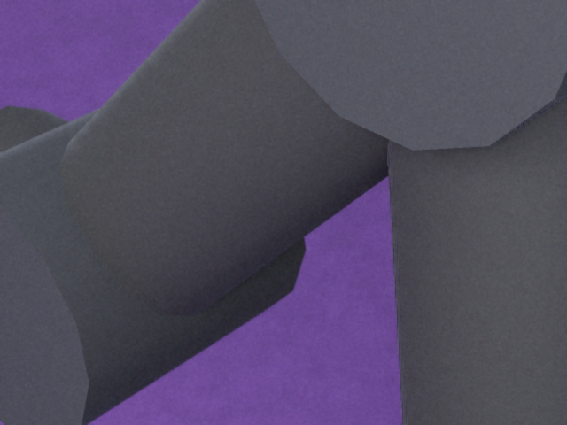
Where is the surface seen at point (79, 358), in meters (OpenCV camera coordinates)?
(-0.071, 0.051, 0.476)

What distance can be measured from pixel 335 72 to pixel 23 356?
0.208 meters

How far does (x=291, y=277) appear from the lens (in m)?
0.559

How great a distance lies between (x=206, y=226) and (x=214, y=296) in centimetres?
5.8

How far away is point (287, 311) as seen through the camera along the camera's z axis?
1769mm

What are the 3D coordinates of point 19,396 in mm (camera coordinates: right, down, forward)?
(-100, 70, 517)

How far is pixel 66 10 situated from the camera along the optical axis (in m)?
2.518

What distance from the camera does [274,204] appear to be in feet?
1.401

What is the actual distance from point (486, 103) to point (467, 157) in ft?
0.121

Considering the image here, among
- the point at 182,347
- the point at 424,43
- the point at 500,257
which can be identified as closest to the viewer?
the point at 424,43

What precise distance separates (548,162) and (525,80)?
4.4cm

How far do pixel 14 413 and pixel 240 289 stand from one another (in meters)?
0.099

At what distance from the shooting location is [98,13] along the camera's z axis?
8.235 feet

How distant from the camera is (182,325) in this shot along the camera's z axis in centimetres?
50.8

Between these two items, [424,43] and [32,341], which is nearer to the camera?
[424,43]

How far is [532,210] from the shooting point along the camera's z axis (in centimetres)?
35.6

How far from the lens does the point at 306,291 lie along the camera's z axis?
180.7 cm

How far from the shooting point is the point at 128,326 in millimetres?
487

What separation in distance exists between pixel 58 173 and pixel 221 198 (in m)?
0.090

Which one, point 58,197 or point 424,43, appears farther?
point 58,197

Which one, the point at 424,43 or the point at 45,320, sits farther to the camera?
the point at 45,320

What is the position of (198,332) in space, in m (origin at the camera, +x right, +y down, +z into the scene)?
(-0.033, 0.046, 0.521)

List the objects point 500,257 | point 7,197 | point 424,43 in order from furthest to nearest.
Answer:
1. point 7,197
2. point 500,257
3. point 424,43
